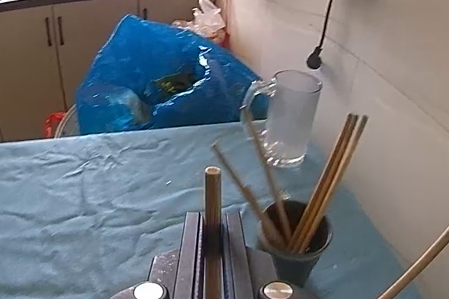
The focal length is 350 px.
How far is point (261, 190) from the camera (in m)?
0.546
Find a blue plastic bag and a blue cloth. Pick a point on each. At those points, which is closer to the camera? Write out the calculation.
Blue plastic bag: at (154, 76), depth ~ 89.4 cm
Blue cloth: at (52, 225), depth ~ 44.8 cm
Comparison: 44.8 < 89.4
Closer to the camera: blue cloth
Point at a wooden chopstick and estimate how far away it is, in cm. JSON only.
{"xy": [354, 140], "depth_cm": 36.2}
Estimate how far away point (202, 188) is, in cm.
54.1
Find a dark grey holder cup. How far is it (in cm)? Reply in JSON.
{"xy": [294, 269], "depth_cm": 34.8}
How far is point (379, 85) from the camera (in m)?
0.605
